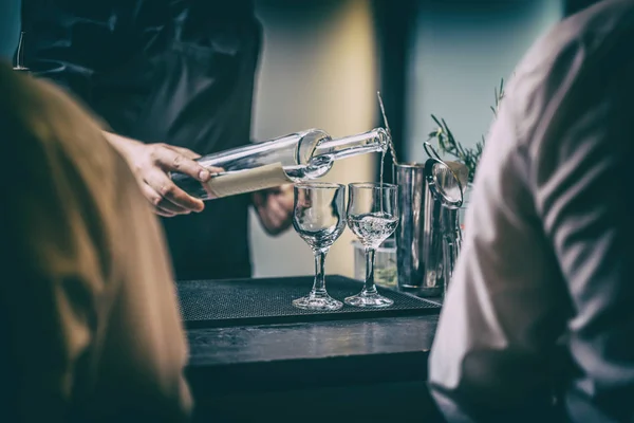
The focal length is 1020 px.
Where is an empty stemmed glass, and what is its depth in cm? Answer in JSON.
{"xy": [319, 234], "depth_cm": 123.6}
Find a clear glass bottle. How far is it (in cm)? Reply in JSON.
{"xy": [279, 162], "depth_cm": 127.7}
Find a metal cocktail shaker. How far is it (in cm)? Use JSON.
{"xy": [417, 233], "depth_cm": 136.0}
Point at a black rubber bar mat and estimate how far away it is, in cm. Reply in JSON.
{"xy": [280, 299], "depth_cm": 126.6}
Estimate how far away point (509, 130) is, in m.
0.90
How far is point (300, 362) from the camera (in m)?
1.02
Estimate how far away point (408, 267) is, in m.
1.36
